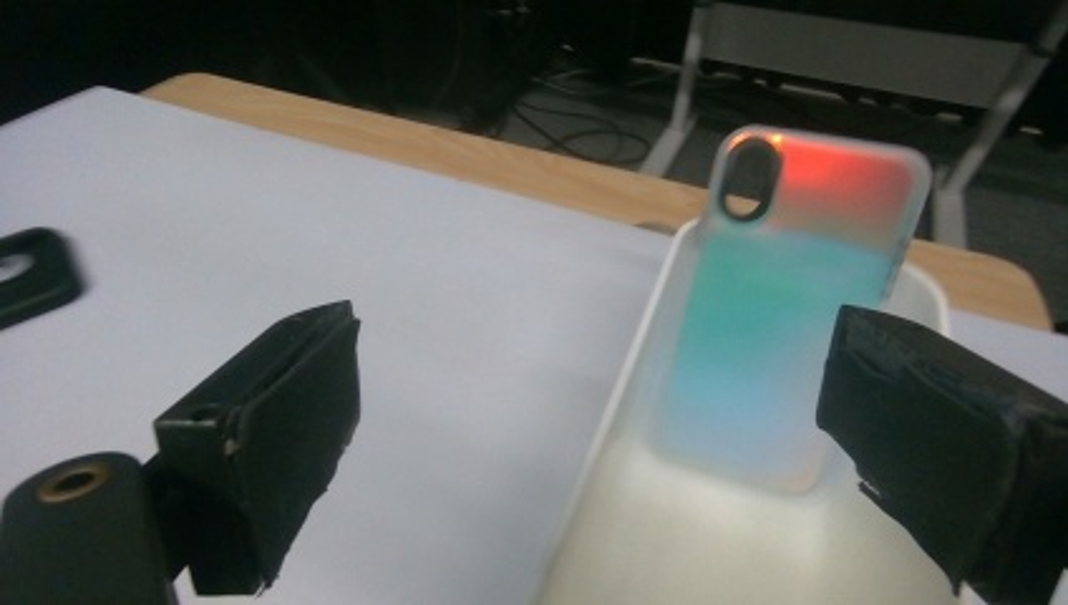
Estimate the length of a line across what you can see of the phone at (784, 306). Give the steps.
Real size ~ 14.7 cm
Edge pixels: (737, 476), (832, 137)
Apparent size = sqrt((832 - 737)**2 + (476 - 137)**2) = 352 px
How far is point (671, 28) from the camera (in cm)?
182.1
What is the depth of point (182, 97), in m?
0.551
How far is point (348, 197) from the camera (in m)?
0.400
